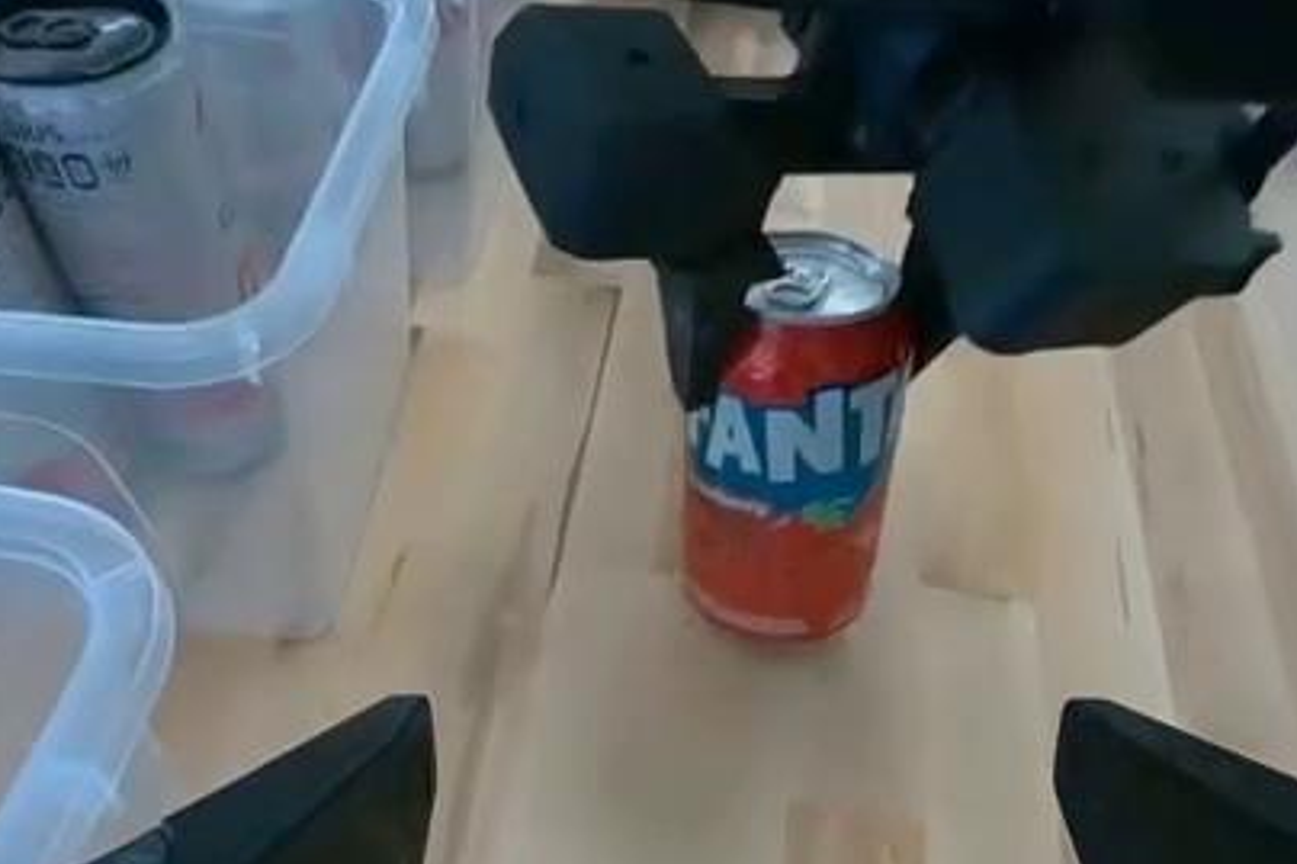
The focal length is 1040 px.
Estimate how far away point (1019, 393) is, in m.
0.450
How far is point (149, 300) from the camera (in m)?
0.317
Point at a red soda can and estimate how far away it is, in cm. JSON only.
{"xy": [794, 438], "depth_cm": 28.6}
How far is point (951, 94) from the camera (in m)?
0.206
